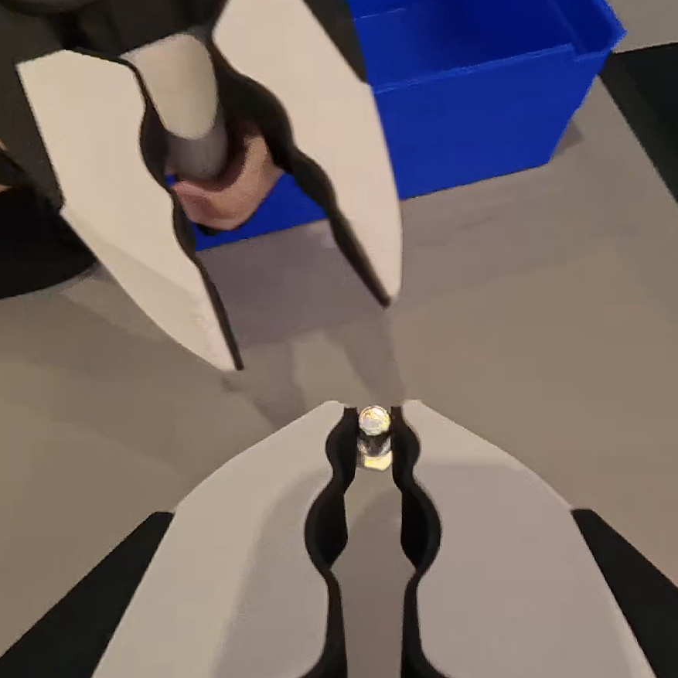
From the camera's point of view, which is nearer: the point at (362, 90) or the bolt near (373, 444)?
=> the bolt near (373, 444)
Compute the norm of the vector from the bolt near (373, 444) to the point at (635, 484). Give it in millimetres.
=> 267mm
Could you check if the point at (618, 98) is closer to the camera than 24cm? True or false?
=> false
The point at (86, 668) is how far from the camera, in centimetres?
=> 6.9cm
